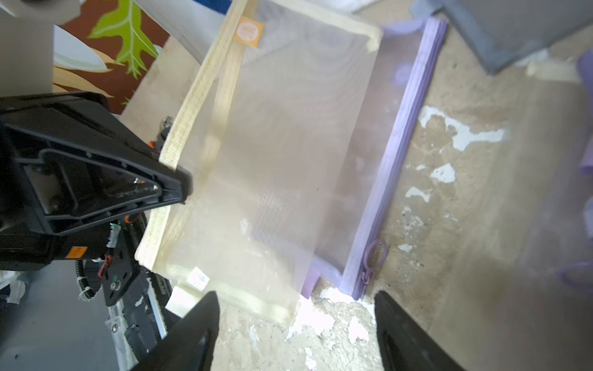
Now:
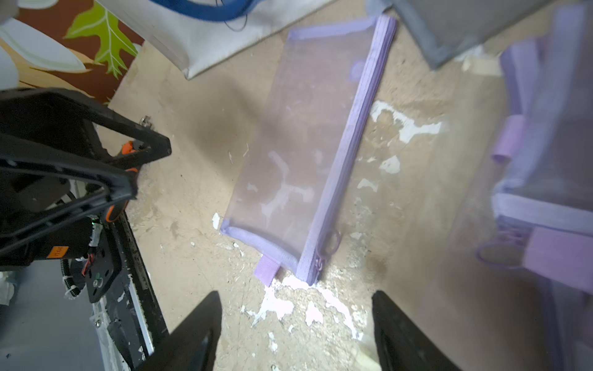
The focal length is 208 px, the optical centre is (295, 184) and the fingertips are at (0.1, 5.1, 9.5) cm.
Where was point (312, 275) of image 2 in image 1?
[358, 289]
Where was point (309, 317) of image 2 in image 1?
[352, 334]
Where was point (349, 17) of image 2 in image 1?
[392, 19]
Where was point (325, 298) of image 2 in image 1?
[370, 314]
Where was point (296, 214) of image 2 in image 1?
[336, 223]
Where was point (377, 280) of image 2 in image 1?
[433, 297]
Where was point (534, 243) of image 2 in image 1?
out of view
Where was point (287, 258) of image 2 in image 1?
[328, 269]
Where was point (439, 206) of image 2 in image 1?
[506, 219]
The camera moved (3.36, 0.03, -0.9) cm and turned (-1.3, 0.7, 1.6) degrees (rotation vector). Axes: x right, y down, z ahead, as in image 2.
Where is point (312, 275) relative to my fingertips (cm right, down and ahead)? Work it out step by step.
Match in image 1: (358, 289)
Lens distortion: small
With the camera's turn undone = (358, 289) rotated by (1.3, -0.7, -1.6) degrees = (357, 281)
Shift in x = 357 − 312 = 45 px
Pixels from centre = 357 − 295 = 62 px
Depth = (focal length × move right − pixels from centre × move ahead) ÷ shift = (208 × 3.36 − 62 × (-0.9)) ÷ 45 = (698.88 − (-55.8)) ÷ 45 = 754.68 ÷ 45 = 16.8 cm
Right of the camera ≈ 1.4 cm
Down from the camera ≈ 6.8 cm
From the fingertips = (right, down, depth) − fingertips = (1.4, 6.8, 16.8) − (0.1, 5.1, 9.5) = (1.3, 1.7, 7.3) cm
Between the fingers? no
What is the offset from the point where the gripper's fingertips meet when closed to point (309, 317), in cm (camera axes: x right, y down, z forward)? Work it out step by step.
Match in image 1: (352, 334)
Lens distortion: small
With the camera's turn undone = (352, 334) rotated by (1.3, -0.7, -1.6) degrees = (352, 325)
Shift in x = 352 − 309 = 43 px
Pixels from centre = 352 − 295 = 57 px
Depth = (focal length × move right − pixels from centre × move ahead) ÷ shift = (208 × 3.36 − 57 × (-0.9)) ÷ 43 = (698.88 − (-51.3)) ÷ 43 = 750.18 ÷ 43 = 17.4 cm
Right of the camera ≈ 1.2 cm
Down from the camera ≈ 10.4 cm
From the fingertips = (right, down, depth) − fingertips = (1.2, 10.4, 17.4) − (0.1, 5.1, 9.5) = (1.1, 5.3, 7.9) cm
Between the fingers? no
